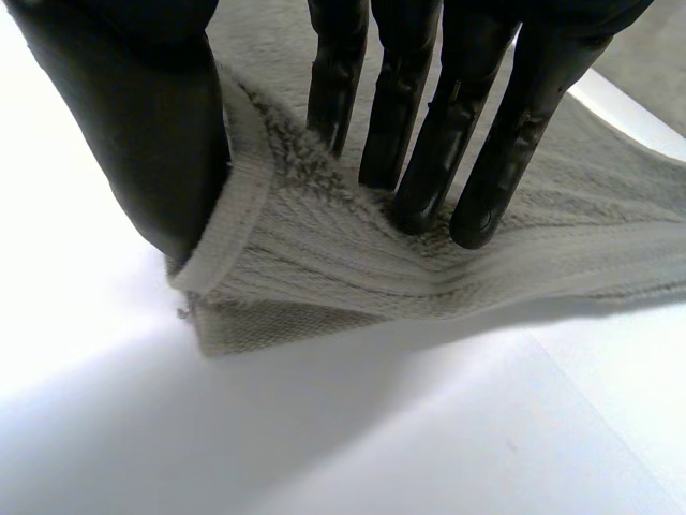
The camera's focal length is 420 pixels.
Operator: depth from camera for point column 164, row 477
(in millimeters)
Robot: 102 millimetres
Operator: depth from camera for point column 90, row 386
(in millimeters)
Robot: 109 millimetres
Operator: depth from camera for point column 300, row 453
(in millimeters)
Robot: 114 millimetres
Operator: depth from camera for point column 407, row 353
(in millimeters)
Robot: 143 millimetres
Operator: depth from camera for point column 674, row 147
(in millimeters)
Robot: 499 millimetres
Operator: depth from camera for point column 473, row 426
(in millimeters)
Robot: 135 millimetres
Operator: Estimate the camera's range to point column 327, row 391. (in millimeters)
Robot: 126 millimetres
